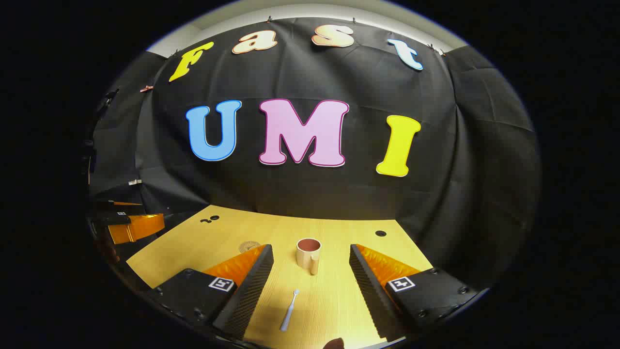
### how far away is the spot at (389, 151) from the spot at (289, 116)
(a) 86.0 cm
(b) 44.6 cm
b

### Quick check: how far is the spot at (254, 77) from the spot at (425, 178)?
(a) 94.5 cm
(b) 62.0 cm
a

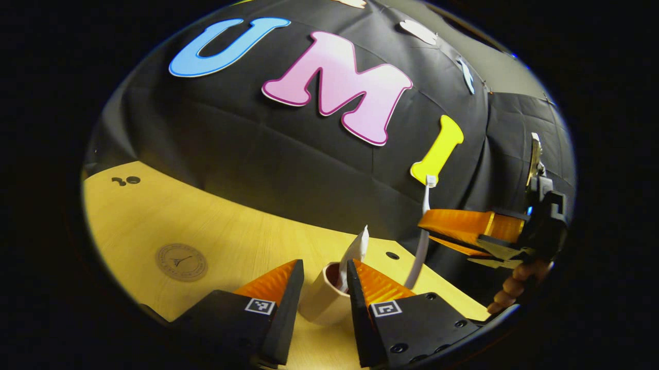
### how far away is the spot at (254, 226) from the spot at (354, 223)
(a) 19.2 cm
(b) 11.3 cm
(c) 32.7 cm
c

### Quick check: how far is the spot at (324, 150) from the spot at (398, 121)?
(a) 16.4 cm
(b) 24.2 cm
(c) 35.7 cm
b

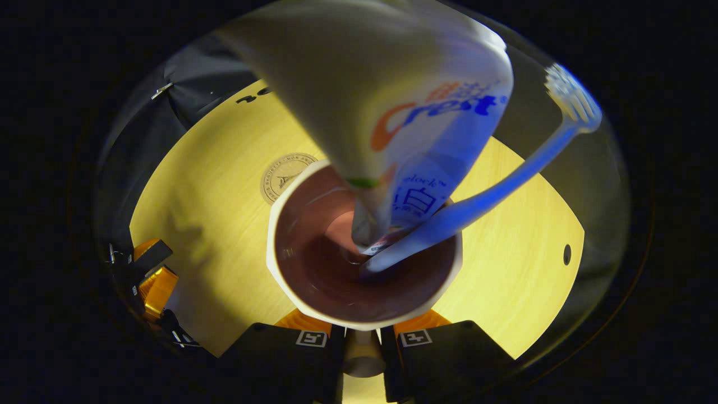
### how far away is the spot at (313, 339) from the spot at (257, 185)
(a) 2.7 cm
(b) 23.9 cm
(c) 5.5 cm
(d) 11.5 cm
b

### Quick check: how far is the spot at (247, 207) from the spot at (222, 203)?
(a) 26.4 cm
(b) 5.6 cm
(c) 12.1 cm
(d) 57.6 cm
b

